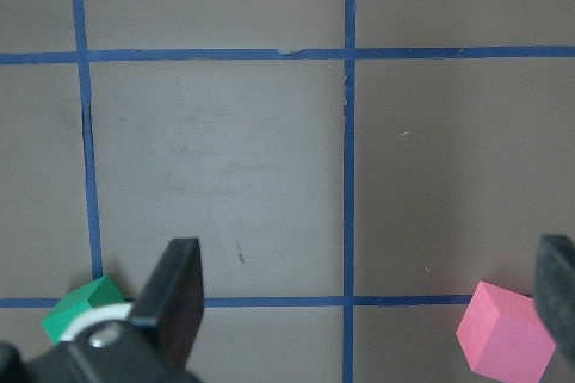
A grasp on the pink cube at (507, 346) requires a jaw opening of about 8.1 cm.
